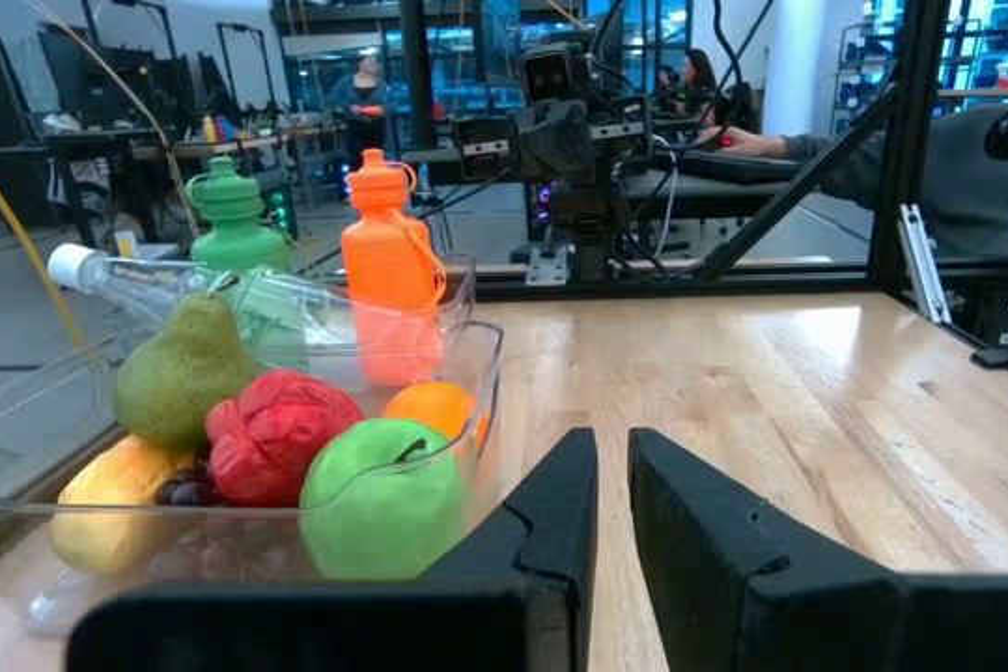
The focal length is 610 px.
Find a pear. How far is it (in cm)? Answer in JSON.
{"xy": [191, 366], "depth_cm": 33.6}
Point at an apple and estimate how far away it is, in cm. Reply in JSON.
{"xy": [383, 516], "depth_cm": 25.9}
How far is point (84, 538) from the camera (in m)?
0.280
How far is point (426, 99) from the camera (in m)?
1.185
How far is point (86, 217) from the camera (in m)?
4.094
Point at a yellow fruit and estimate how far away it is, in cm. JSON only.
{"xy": [99, 540], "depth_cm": 28.0}
